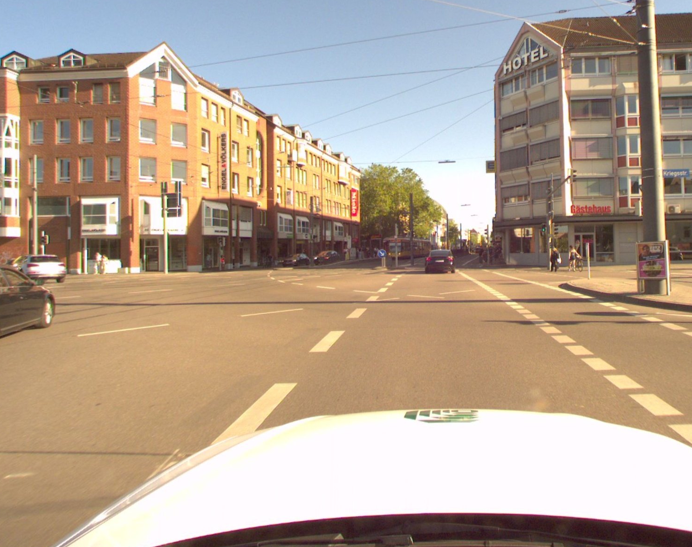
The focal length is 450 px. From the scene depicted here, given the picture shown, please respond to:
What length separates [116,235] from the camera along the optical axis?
41.9m

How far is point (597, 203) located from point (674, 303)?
1022 inches

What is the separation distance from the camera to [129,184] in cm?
4141

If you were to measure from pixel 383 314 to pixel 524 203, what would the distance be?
28.9m

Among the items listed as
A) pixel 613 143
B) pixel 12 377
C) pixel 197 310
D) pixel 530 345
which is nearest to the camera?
pixel 530 345

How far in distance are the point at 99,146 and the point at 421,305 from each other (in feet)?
129

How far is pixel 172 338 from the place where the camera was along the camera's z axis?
871 centimetres

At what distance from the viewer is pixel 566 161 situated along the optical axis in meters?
30.7

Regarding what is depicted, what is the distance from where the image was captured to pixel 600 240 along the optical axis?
3726cm

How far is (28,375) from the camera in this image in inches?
266

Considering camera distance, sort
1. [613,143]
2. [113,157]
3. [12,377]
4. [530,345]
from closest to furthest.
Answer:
[530,345] < [12,377] < [613,143] < [113,157]

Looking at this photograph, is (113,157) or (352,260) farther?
(352,260)

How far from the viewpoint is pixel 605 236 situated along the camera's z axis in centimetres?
3708

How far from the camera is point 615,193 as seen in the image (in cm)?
2959

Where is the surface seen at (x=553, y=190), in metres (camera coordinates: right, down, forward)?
(15.88, -6.19, 31.73)

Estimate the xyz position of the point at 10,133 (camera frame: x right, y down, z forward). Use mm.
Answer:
(-26956, -11675, 43055)

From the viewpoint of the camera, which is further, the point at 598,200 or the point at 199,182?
the point at 199,182

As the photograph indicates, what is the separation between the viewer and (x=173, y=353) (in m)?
7.42

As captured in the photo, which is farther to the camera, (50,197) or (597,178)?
(50,197)

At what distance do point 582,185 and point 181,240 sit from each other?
3754 cm

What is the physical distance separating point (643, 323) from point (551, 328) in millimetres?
1690

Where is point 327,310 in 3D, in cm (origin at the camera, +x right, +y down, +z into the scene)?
(-33, 87, 1134)

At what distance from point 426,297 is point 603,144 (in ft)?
85.2
